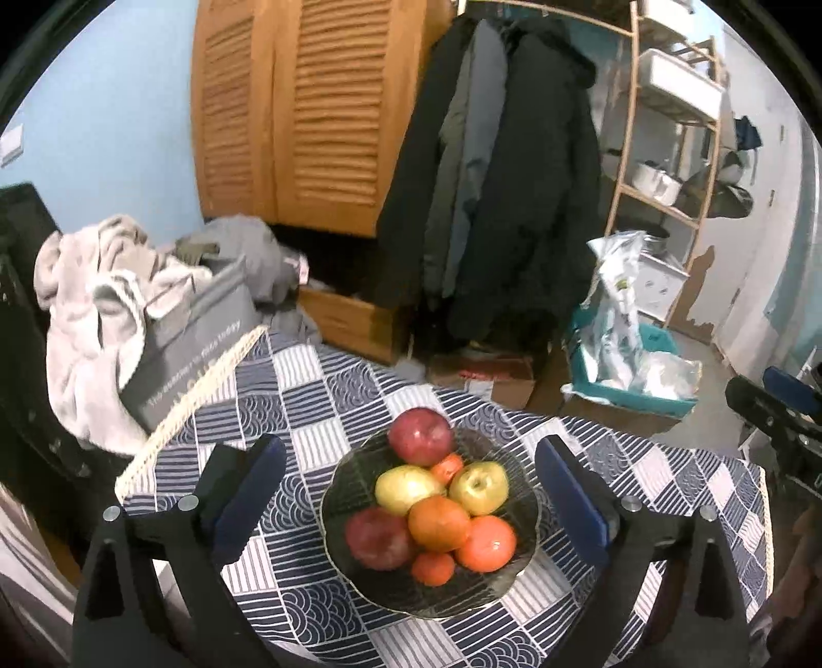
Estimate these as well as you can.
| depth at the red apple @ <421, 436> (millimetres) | 337 |
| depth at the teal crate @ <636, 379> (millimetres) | 579 |
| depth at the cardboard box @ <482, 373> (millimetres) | 853 |
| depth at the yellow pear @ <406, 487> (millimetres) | 321 |
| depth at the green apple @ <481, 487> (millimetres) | 304 |
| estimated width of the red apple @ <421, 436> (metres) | 0.069 |
